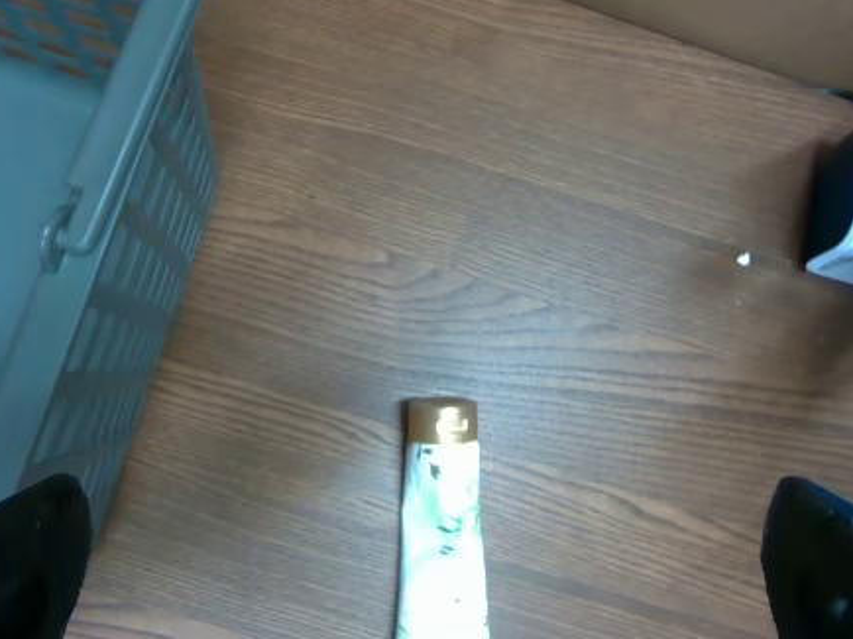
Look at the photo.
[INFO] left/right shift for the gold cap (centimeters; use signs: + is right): +1.4
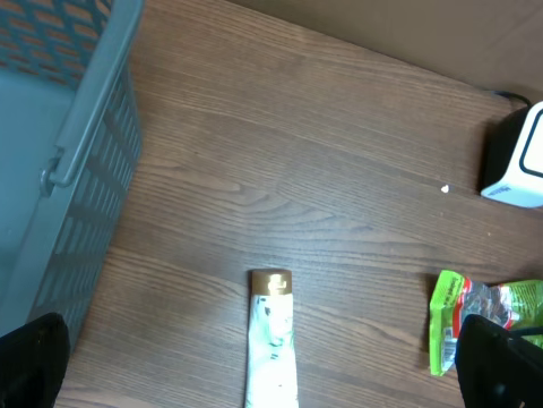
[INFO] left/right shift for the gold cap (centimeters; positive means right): +1.4
